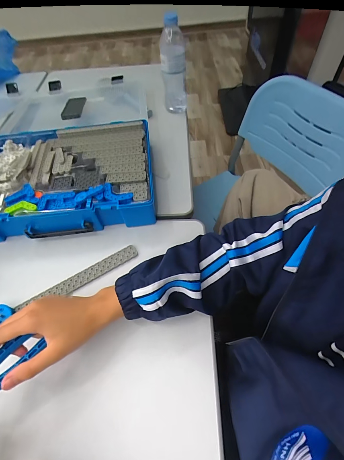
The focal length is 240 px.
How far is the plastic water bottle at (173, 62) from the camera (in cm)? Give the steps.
Opposite edges: (169, 12), (177, 113)
True size: about 25.5 cm
Apparent size = sqrt((177 - 169)^2 + (113 - 12)^2) = 101 px
Distance from the camera = focal length * true size / apparent size = 240 * 25.5 / 101 = 60.6 cm
